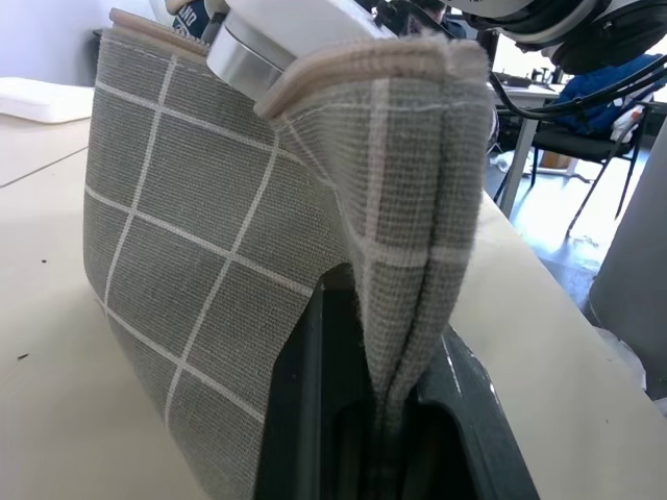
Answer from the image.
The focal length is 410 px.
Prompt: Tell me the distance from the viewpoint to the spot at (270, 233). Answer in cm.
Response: About 10.4 cm.

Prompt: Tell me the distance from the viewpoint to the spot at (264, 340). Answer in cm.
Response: About 10.3 cm.

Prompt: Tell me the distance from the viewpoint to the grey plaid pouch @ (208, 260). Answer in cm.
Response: About 11.5 cm.

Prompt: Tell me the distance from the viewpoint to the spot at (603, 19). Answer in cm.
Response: About 25.2 cm.

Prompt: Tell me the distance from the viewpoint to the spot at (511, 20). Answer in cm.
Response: About 24.5 cm.

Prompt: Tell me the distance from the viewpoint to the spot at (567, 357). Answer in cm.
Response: About 20.8 cm.

